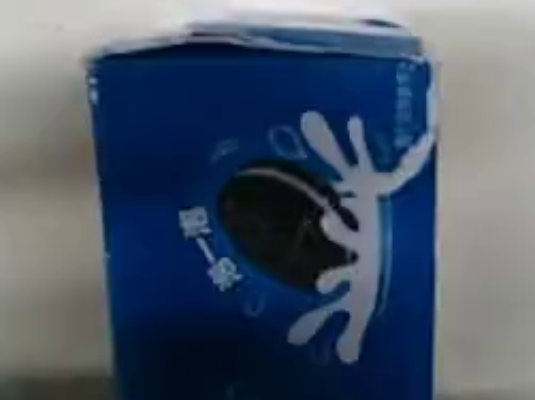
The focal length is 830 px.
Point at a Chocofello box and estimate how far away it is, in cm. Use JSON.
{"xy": [267, 147], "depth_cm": 12.5}
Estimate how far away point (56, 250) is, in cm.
20.0
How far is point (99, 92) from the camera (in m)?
0.127
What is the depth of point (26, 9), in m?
0.185
